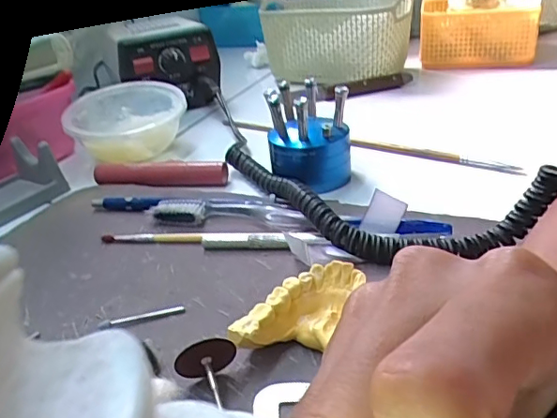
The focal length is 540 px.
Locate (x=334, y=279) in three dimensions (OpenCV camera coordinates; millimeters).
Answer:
(26, 32, 247)

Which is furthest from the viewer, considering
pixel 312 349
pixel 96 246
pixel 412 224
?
pixel 96 246

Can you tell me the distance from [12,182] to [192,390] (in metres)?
0.269

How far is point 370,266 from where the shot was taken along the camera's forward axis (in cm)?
29.3

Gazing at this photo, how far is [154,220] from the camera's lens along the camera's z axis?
35.5 centimetres

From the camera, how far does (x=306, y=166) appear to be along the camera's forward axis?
37.4 cm

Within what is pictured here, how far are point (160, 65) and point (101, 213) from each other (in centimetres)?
22.7

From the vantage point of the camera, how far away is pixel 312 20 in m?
0.571

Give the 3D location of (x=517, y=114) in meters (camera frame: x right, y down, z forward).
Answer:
(0.265, -0.104, 0.598)

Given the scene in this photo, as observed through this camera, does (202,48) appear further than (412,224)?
Yes

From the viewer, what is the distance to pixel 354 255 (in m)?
0.295

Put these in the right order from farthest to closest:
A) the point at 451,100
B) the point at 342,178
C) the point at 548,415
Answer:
the point at 451,100 > the point at 342,178 > the point at 548,415

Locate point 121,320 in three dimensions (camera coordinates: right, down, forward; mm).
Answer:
(-78, 55, 267)

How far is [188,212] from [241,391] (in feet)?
0.493

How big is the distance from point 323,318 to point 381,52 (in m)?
0.402

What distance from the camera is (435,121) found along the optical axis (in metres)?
0.586

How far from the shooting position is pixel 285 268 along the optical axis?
0.986 feet

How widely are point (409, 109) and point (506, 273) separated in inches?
19.18

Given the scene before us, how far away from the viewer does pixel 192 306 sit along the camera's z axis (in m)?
0.276

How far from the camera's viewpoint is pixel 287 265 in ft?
0.995

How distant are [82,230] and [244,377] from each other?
0.188m

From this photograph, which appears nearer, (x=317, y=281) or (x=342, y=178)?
(x=317, y=281)

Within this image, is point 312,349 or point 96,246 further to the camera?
point 96,246
